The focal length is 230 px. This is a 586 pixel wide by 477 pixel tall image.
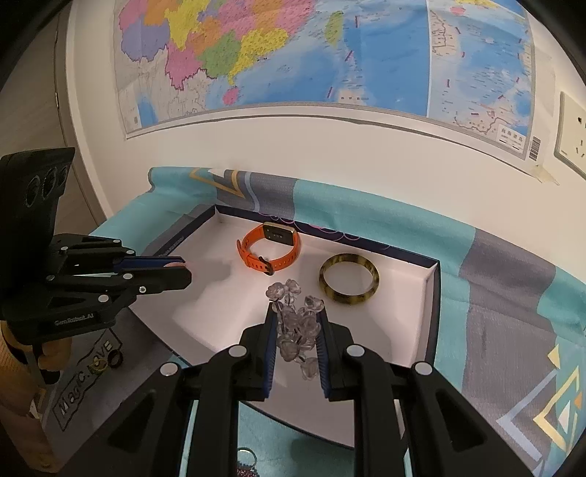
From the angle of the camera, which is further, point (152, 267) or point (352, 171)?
point (352, 171)

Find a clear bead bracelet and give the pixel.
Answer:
(297, 325)

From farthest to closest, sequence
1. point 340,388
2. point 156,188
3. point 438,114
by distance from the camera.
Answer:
point 156,188
point 438,114
point 340,388

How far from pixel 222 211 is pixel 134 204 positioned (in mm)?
295

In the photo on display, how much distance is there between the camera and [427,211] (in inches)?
9.53

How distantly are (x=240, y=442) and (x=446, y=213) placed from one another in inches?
12.66

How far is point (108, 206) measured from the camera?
1.03 metres

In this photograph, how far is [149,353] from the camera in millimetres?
172

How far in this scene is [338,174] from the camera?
0.28 meters

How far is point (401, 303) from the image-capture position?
0.20m

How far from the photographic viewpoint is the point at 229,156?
35.5 centimetres

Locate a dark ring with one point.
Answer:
(112, 358)

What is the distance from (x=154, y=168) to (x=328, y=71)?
0.49 m

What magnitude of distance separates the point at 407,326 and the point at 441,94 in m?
0.24

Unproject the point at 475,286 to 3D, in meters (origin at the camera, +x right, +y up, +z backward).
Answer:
(0.209, -0.038, -0.195)

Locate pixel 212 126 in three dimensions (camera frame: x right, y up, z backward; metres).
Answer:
(-0.143, 0.223, -0.330)

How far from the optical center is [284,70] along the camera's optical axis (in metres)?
0.22

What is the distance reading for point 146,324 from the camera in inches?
6.54

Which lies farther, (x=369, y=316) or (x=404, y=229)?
(x=404, y=229)
